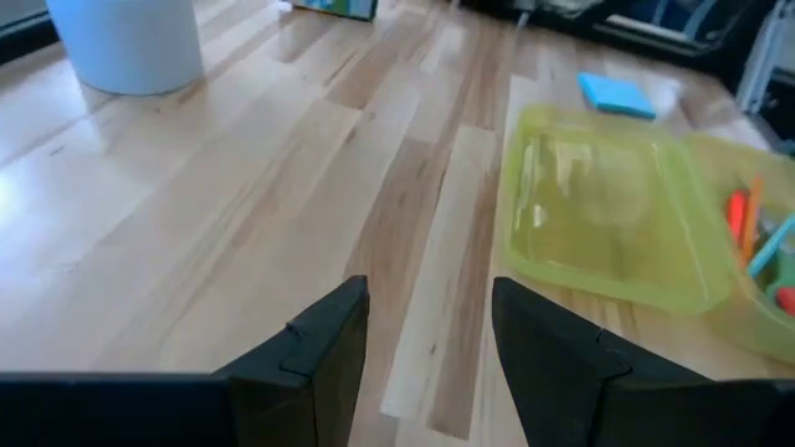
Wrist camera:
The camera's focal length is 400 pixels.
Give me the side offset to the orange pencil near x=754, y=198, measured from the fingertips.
It comes to 312 mm to the right.

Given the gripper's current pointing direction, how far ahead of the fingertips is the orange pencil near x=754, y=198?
Close to 255 mm.

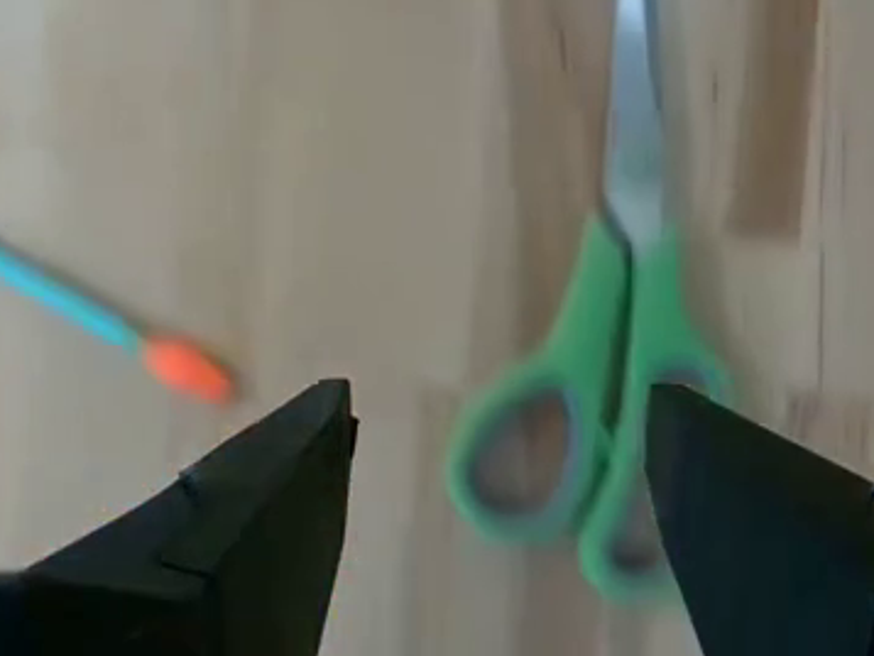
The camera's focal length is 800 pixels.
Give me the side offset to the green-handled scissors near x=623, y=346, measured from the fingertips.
It comes to 37 mm to the right.

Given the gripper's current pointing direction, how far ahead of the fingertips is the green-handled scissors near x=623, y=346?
Close to 95 mm.

